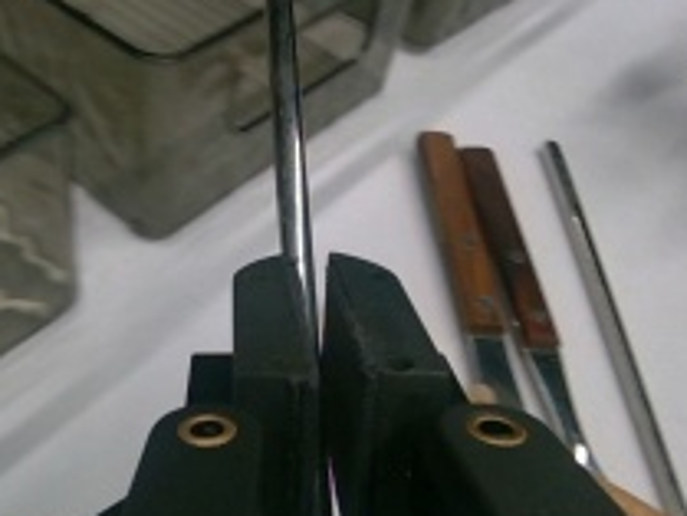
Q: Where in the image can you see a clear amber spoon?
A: I can't spot any clear amber spoon.
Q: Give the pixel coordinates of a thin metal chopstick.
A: (284,123)
